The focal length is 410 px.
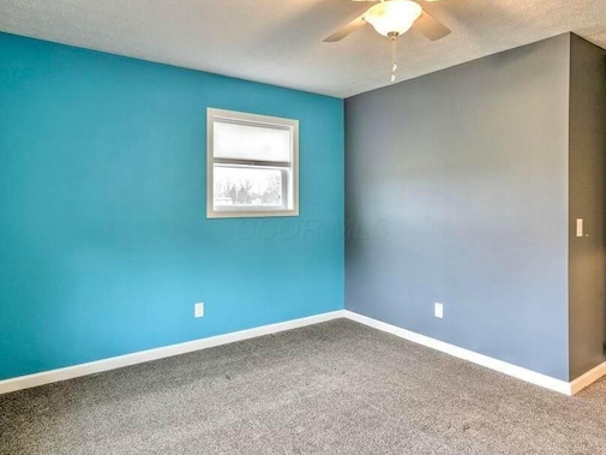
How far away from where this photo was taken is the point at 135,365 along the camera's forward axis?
328 centimetres

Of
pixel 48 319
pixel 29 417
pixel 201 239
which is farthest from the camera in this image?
pixel 201 239

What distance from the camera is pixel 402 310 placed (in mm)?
3925

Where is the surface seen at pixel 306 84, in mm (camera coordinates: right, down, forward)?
(36, -1383, 3947)

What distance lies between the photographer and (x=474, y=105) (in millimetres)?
3238

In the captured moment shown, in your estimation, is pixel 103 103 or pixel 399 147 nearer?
pixel 103 103

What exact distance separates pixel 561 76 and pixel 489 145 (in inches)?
25.7

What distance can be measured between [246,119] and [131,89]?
1.02m

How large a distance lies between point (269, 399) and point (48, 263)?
183 centimetres

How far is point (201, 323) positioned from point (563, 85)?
3.35 m

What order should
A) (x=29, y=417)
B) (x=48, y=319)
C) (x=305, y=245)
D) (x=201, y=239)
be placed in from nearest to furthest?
(x=29, y=417) → (x=48, y=319) → (x=201, y=239) → (x=305, y=245)

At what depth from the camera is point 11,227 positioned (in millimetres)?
2815

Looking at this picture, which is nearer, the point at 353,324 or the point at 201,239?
the point at 201,239

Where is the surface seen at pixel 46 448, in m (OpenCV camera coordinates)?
(-1.35, 1.16, 2.17)

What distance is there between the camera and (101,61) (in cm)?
311

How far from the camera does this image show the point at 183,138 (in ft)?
11.5

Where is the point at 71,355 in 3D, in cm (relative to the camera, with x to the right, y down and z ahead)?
(-171, 95, 305)

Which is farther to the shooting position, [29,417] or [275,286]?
[275,286]

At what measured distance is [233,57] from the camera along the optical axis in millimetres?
3191

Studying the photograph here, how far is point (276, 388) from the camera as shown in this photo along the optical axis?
2845 mm

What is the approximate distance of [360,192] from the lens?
4390mm

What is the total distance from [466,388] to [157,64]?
3.41 m

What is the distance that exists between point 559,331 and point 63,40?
3.98 metres
